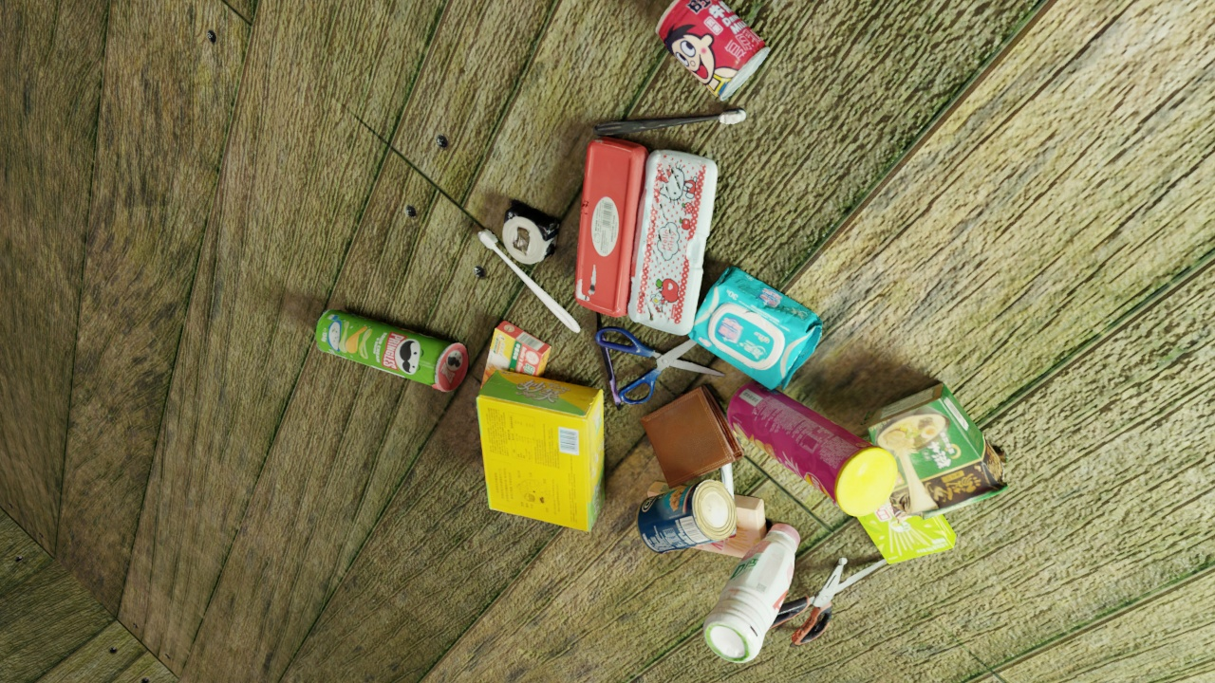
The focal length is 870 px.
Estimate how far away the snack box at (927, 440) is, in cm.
89.2
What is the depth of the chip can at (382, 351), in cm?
127.3
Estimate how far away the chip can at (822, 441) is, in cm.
92.4
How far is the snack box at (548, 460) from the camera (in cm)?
118.9
